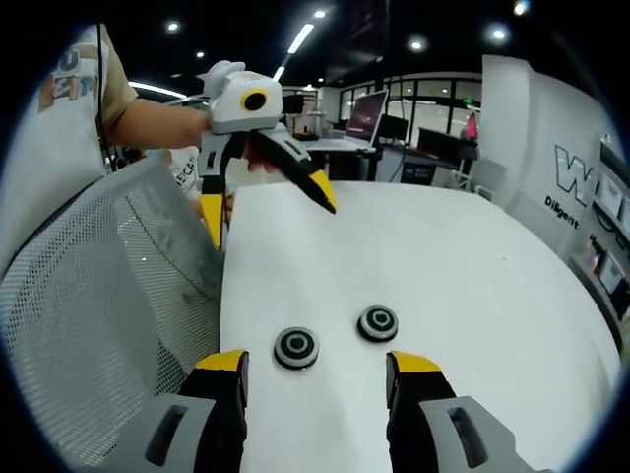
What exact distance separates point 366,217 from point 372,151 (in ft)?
1.131

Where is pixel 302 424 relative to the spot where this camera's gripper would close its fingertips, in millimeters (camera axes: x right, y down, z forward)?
(-16, 84, 4)

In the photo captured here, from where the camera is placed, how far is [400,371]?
0.080m

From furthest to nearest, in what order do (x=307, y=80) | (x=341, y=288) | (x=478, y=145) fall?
(x=307, y=80), (x=478, y=145), (x=341, y=288)

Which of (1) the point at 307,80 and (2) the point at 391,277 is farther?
(1) the point at 307,80

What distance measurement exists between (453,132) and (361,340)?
135.68 inches

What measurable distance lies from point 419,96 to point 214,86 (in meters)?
3.983

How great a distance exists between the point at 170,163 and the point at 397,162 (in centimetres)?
184.3

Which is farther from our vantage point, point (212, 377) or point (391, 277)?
point (391, 277)

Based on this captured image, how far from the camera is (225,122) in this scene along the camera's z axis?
162 millimetres

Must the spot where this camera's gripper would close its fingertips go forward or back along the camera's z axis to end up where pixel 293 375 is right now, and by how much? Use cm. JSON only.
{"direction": "forward", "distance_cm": 4.2}

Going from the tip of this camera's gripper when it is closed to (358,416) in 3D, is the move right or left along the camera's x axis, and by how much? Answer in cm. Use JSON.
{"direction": "right", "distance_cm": 3.2}

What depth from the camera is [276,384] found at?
15.9 cm

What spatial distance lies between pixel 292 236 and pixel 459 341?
30.6cm

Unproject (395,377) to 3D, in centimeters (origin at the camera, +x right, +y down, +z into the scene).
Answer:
(3.6, 5.8, 7.8)

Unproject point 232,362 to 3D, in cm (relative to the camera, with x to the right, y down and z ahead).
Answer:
(-4.2, 5.5, 8.6)

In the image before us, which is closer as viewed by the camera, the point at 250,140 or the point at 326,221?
the point at 250,140

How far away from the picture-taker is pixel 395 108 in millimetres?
3143

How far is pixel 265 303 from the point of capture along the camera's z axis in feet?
0.783

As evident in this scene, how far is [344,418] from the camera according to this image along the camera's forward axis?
13.5 cm

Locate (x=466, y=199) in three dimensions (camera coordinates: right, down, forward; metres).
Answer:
(0.637, -0.218, 0.707)

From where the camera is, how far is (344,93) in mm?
4011

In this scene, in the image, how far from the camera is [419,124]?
9.224 feet

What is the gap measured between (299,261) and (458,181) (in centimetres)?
222.6

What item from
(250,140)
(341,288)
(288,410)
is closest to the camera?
(288,410)

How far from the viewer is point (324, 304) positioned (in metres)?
0.245

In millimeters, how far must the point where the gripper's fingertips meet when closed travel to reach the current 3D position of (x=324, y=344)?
82
